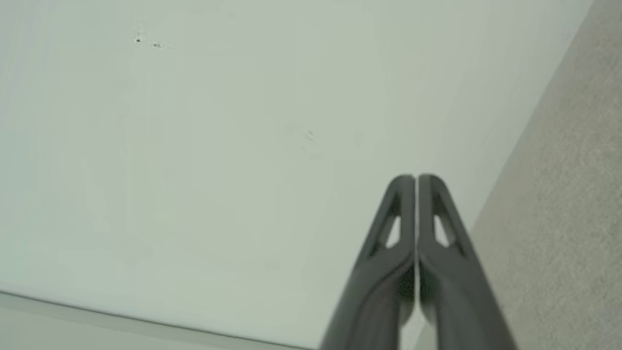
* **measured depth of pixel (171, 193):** 0.894 meters
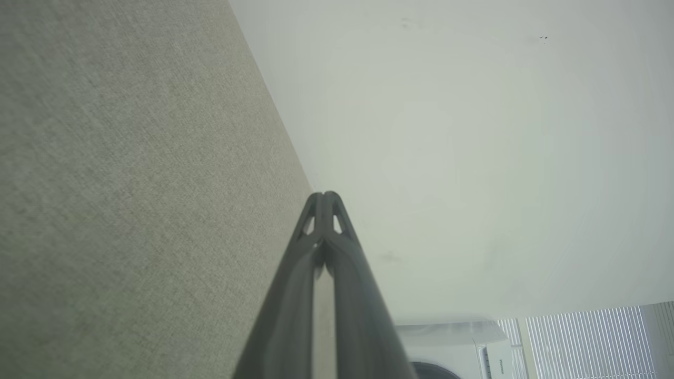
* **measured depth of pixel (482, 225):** 0.825 meters
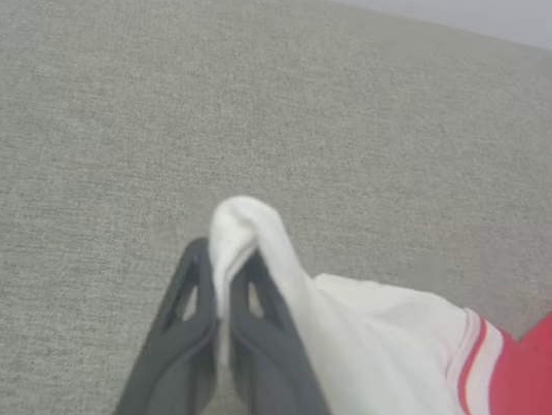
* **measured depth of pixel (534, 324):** 0.245 meters
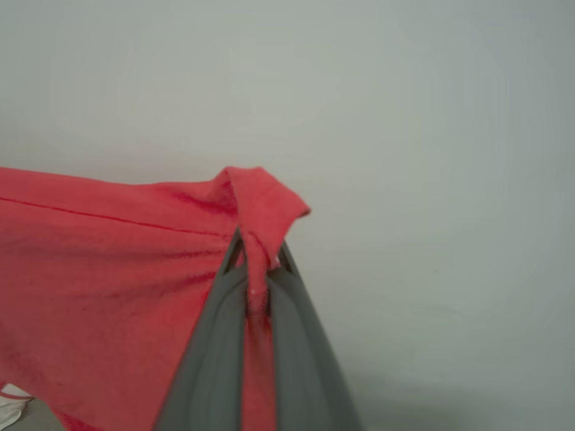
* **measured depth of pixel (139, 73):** 0.231 meters
